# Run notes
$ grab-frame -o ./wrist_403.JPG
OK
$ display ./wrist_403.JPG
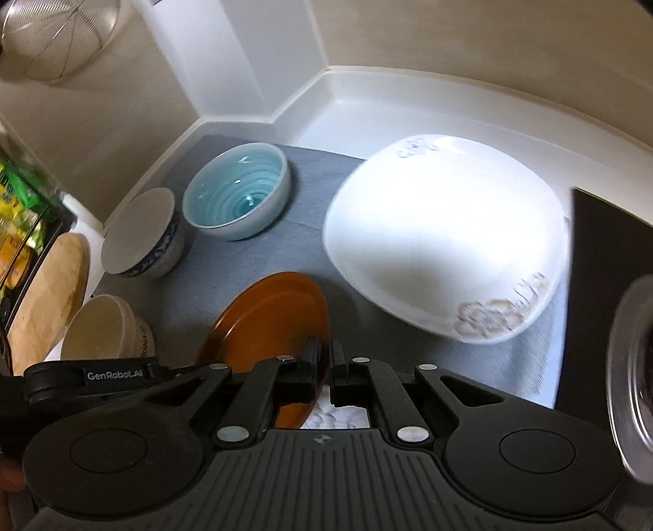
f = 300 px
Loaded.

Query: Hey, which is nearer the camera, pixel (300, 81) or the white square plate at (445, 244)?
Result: Between pixel (300, 81) and the white square plate at (445, 244), the one closer to the camera is the white square plate at (445, 244).
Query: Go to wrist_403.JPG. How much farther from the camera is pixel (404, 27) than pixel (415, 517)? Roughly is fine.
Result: The distance from the camera to pixel (404, 27) exceeds that to pixel (415, 517) by 244 mm.
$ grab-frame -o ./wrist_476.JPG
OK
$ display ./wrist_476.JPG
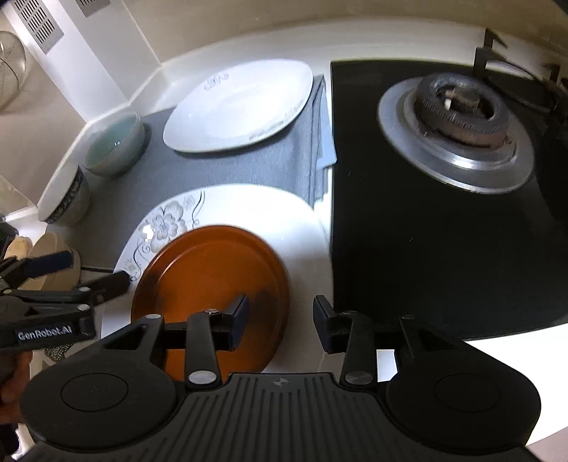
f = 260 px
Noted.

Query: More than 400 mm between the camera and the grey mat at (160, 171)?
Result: No
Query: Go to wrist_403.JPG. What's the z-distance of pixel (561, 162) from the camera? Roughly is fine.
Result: The camera sees pixel (561, 162) at a depth of 262 mm.
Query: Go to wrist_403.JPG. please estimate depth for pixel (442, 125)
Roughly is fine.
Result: Pixel (442, 125) lies at roughly 329 mm from the camera.
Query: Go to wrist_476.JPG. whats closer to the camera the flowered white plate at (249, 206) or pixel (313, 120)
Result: Weighing the flowered white plate at (249, 206) against pixel (313, 120) for camera distance, the nearer is the flowered white plate at (249, 206).
